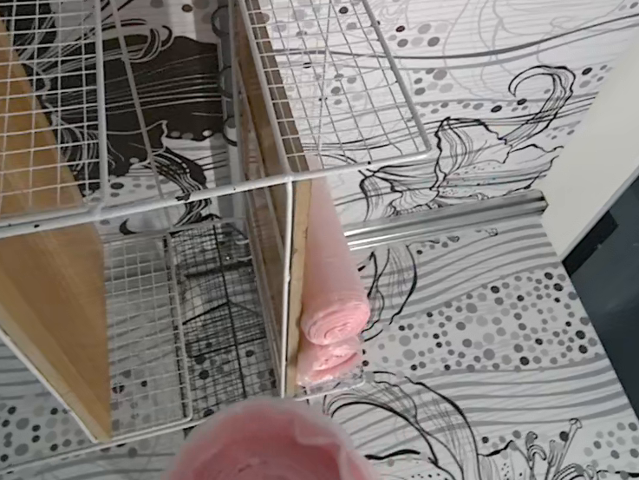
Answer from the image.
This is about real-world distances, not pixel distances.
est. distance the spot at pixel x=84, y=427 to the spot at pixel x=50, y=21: 33.2 cm
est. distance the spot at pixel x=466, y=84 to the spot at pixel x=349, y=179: 20.7 cm
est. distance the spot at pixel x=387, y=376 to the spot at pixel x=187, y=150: 41.6 cm
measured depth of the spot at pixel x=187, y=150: 71.3 cm
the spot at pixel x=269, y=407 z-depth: 10.5 cm
